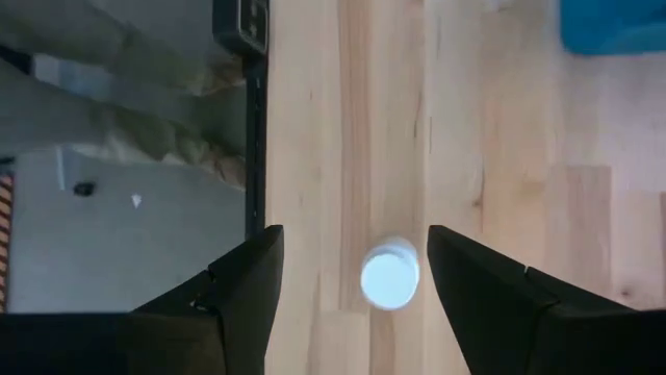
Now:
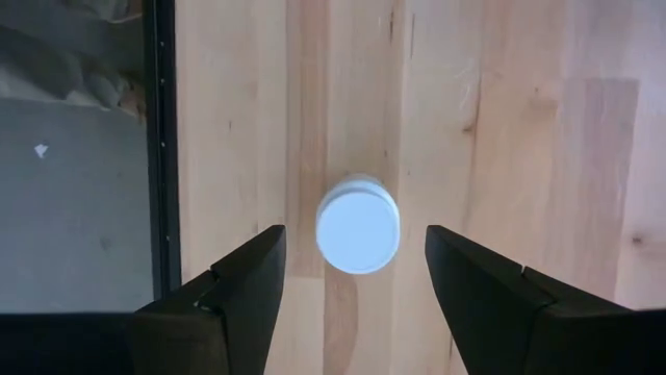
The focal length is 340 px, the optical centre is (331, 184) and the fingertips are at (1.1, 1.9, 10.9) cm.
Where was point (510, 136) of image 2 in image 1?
[509, 209]
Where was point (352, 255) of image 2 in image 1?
[388, 294]
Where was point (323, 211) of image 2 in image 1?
[366, 264]
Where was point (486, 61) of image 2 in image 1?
[487, 154]
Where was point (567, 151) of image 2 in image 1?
[557, 220]
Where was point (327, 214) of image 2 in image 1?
[369, 265]
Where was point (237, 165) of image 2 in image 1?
[306, 229]
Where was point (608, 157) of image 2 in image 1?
[591, 225]
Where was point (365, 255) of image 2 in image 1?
[394, 296]
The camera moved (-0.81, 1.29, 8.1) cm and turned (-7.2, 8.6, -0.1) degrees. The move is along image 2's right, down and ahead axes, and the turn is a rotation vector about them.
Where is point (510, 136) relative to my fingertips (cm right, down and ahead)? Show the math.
In image 1: (509, 209)
Lens distortion: small
With the camera's turn undone = (509, 209) rotated by (7.2, -8.6, 0.1) degrees = (448, 166)
Disparity in x = 448 - 510 = -62 px
Pixels from centre = 448 - 331 = 117 px
Depth = (focal length × move right - pixels from centre × move ahead) / disparity = (340 × (-0.81) - 117 × 8.1) / (-62) = (-275.4 - 947.7) / (-62) = -1223.1 / (-62) = 19.7 cm
Right of the camera = (x - centre x) × depth / focal length = (510 - 331) × 19.7 / 340 = 10.4 cm
Down from the camera = (y - centre y) × depth / focal length = (136 - 184) × 19.7 / 340 = -2.8 cm
Offset = (right, down, depth) - fingertips = (10.4, -2.8, 19.7) - (1.1, 1.9, 10.9) = (9.3, -4.7, 8.8) cm
If I closed now, would that point be between the fingertips? no
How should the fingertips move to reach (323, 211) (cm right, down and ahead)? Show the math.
In image 1: (366, 264)
Lens distortion: small, but the point shifts too little to triangulate reliably
Estimated depth ≈ 14.3 cm
Right of the camera = (x - centre x) × depth / focal length = (323 - 331) × 14.3 / 340 = -0.3 cm
Down from the camera = (y - centre y) × depth / focal length = (211 - 184) × 14.3 / 340 = 1.1 cm
Offset = (right, down, depth) - fingertips = (-0.3, 1.1, 14.3) - (1.1, 1.9, 10.9) = (-1.4, -0.8, 3.4) cm
If I closed now, would that point be between the fingertips? no
